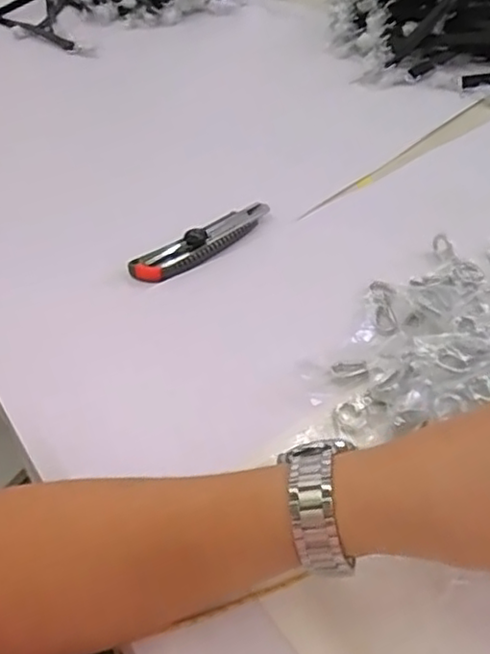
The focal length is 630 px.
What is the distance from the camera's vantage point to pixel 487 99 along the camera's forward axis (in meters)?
0.76

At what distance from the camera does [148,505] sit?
0.34 metres

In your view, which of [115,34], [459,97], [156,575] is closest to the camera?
[156,575]

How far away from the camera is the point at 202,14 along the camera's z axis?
1065mm

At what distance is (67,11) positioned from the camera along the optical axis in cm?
114.2

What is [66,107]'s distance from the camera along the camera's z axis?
107.6 cm

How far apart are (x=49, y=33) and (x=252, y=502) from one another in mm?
983

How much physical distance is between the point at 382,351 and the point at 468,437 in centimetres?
18.9

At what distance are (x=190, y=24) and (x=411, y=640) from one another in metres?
1.02

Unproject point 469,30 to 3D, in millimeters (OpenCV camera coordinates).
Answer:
(303, -400, 816)

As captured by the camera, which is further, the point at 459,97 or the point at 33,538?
the point at 459,97

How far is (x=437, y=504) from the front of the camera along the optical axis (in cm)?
29.0

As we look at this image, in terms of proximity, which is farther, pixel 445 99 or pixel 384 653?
pixel 445 99

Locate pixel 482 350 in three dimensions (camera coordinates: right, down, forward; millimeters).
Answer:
(169, 15, 457)

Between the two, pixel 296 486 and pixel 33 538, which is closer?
pixel 296 486

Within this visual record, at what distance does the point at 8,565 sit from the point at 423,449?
8.60 inches

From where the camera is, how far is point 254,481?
33.6 centimetres

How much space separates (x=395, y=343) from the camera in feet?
1.57

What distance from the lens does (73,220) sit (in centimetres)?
110.7

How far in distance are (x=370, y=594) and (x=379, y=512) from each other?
0.09 metres

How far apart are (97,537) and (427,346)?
0.849 ft

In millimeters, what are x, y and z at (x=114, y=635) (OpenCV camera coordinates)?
(-67, 155, 345)

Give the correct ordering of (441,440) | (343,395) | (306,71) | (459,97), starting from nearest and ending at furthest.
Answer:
(441,440) < (343,395) < (459,97) < (306,71)
